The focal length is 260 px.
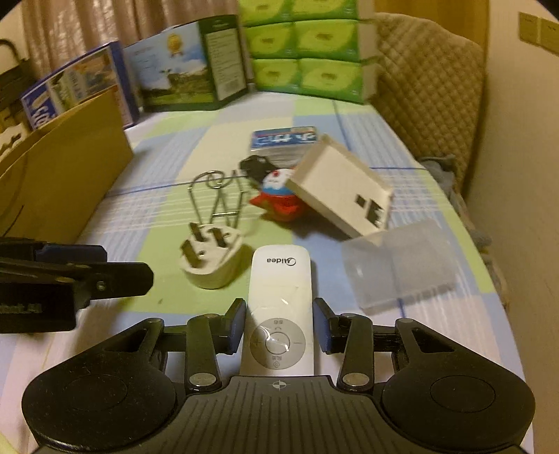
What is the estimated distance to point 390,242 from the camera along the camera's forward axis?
0.174 m

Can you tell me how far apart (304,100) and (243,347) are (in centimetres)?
47.4

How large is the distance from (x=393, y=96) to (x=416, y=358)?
0.676m

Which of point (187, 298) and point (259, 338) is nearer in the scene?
point (259, 338)

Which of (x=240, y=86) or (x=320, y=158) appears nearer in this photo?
(x=320, y=158)

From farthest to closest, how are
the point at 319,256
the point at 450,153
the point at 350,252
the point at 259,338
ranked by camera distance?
the point at 450,153 → the point at 319,256 → the point at 350,252 → the point at 259,338

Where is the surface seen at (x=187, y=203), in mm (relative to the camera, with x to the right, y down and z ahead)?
(-100, -42, 273)

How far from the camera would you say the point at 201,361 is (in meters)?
0.065

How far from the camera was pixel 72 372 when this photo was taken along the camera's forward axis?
0.154 feet

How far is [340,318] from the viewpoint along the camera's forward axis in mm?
100

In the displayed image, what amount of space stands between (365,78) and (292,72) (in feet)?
0.499

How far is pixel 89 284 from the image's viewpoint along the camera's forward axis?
0.091m

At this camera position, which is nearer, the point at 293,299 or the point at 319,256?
the point at 293,299

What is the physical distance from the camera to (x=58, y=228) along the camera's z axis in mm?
223

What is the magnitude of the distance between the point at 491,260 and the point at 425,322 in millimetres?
571

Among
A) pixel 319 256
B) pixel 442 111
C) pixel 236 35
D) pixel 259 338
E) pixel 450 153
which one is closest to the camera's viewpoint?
pixel 259 338

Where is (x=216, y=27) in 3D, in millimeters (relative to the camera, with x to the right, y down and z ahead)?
(-121, -415, 370)

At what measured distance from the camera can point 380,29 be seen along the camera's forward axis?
435 mm

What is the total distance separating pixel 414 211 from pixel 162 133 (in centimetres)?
44.8

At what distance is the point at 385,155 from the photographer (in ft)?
0.984

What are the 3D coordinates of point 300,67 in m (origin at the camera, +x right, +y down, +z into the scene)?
(0.043, -0.345, 0.433)

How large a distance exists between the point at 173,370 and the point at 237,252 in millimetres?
96

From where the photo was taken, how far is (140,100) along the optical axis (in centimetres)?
54.5
